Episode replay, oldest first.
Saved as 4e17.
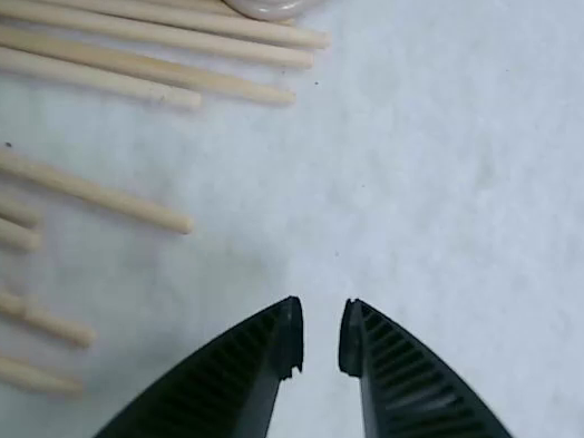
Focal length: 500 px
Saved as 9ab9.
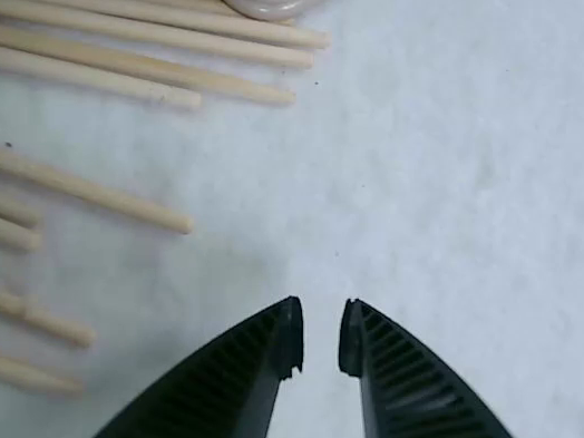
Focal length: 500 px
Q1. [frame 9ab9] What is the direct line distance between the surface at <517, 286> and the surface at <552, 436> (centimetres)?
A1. roughly 7.2 centimeters

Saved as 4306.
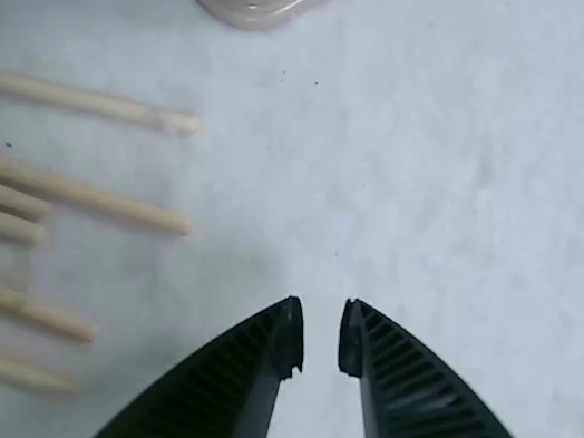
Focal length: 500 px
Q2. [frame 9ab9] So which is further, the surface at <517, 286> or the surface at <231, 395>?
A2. the surface at <517, 286>

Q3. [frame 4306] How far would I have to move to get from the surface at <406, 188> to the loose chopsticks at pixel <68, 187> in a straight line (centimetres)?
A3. roughly 14.0 centimeters

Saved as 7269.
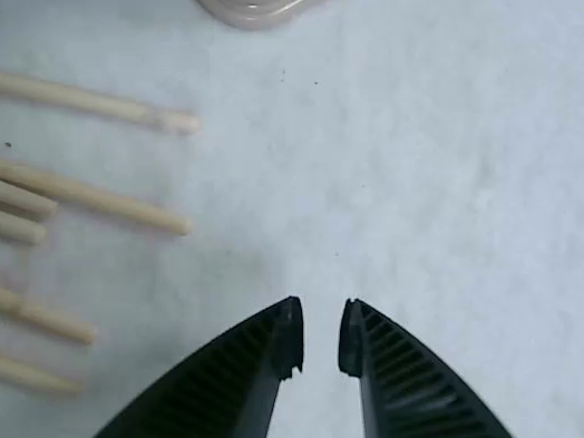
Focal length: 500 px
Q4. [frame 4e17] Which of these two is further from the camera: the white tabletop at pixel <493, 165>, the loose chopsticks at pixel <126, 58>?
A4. the white tabletop

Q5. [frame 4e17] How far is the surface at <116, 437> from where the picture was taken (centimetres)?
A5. roughly 8.2 centimeters

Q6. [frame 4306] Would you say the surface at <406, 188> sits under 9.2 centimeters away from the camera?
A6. nope

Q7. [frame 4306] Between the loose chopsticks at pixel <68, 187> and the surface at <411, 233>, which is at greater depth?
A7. the surface at <411, 233>

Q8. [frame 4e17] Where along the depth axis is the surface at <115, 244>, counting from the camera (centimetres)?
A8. roughly 19.6 centimeters

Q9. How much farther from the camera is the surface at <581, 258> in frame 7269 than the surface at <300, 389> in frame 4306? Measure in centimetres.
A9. 4.4 centimeters

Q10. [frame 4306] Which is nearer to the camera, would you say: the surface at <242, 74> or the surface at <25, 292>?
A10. the surface at <25, 292>

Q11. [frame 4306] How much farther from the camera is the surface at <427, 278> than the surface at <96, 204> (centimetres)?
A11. roughly 3.2 centimeters

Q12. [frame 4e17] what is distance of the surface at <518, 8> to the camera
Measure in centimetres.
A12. roughly 26.2 centimeters

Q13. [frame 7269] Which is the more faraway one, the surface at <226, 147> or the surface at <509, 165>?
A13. the surface at <509, 165>

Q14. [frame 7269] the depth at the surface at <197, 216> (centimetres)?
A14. roughly 20.4 centimeters

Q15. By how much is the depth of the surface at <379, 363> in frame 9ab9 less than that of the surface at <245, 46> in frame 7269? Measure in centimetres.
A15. 11.0 centimeters

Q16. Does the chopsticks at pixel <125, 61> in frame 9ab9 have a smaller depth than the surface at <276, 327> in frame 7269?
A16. nope

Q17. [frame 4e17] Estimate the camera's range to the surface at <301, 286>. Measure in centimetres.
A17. roughly 21.0 centimeters

